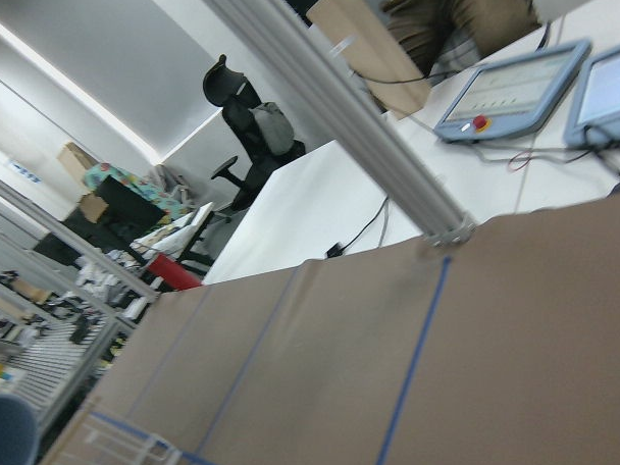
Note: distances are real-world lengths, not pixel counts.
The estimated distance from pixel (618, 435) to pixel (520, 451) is 8 cm.
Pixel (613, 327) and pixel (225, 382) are 67 cm apart.
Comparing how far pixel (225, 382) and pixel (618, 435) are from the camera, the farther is pixel (225, 382).
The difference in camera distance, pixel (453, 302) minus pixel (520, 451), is 18 cm.
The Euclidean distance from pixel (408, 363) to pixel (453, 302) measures 10 cm.
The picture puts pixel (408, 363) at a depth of 59 cm.
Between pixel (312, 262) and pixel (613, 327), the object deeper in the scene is pixel (312, 262).
